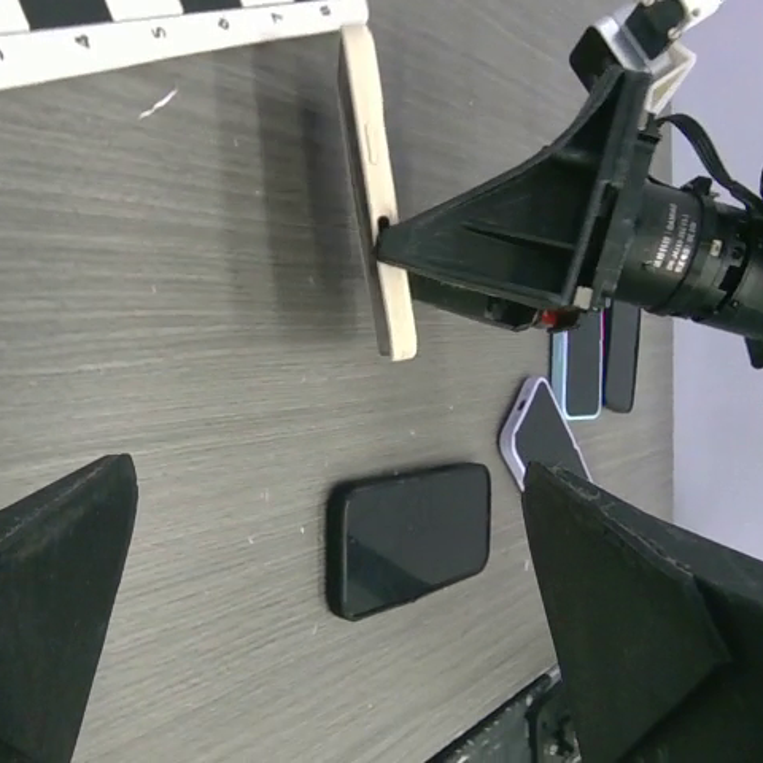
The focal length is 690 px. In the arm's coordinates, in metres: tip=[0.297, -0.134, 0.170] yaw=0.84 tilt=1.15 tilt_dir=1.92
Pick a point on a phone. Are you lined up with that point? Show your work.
Phone: at (406, 528)
Spot straight below the gripper: (30, 451)
Error right in the picture ≈ 0.219 m
Error up in the picture ≈ -0.051 m
Picture right, in the arm's axes = (cos(yaw), sin(yaw)) = (cos(0.84), sin(0.84)) = (0.667, 0.745)
Picture up, in the arm's axes = (-sin(yaw), cos(yaw)) = (-0.745, 0.667)
Move = error right × picture right + error up × picture up = 0.219 × (0.667, 0.745) + (-0.051) × (-0.745, 0.667) = (0.184, 0.129) m
New position = tip + move = (0.297, -0.134) + (0.184, 0.129) = (0.481, -0.005) m
Distance to move = √(0.184² + 0.129²) = 0.225 m
Lined up (within 0.02 m)? 0.225 ≥ 0.02, so no
